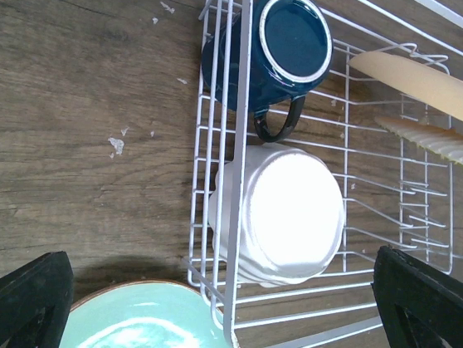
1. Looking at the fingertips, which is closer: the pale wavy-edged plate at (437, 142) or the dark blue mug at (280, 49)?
The dark blue mug.
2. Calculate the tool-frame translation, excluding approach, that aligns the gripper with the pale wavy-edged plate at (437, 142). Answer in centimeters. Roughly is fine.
Right 20 cm, down 5 cm.
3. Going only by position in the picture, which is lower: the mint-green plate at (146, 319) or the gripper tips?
The mint-green plate at (146, 319).
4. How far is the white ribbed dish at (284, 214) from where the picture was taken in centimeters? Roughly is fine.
28 cm.
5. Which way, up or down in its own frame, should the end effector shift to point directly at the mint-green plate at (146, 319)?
Down.
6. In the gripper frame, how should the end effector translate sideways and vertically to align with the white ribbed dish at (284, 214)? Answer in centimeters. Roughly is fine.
Right 5 cm, down 10 cm.
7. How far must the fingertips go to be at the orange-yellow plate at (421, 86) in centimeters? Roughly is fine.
30 cm.
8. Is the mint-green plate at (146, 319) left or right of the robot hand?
Left.
